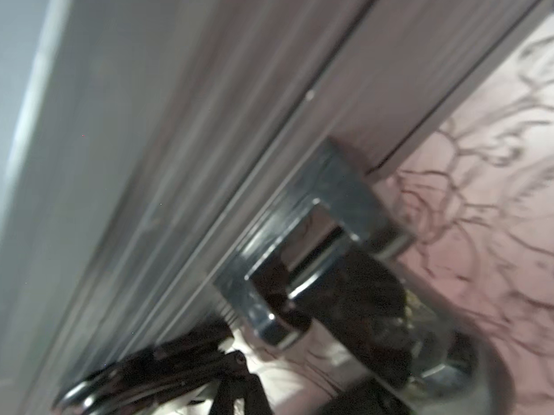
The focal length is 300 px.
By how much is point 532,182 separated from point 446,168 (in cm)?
1.7

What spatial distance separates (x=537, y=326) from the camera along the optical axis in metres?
0.08

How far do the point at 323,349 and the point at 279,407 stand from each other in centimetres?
3.0

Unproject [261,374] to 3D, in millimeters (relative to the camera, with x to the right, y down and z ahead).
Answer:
(-7, 62, 116)

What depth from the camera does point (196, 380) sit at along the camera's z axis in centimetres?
8.9

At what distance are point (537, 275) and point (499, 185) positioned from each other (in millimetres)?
21

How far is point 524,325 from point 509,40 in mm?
62

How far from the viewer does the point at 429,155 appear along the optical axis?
0.299ft

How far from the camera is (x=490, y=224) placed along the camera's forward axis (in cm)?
8.2

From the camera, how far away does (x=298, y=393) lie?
0.11 meters

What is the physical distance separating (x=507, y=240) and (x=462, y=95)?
0.04 meters

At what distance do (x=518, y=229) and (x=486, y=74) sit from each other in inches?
1.42

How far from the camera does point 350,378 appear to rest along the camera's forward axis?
98 mm

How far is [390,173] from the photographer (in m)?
0.09

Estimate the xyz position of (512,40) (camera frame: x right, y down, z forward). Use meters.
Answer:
(0.053, -0.036, 0.079)

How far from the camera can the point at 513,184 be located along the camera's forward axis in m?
0.08

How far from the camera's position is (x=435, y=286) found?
0.09 meters

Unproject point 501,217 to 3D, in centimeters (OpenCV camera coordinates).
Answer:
(5.4, 0.3, 8.2)
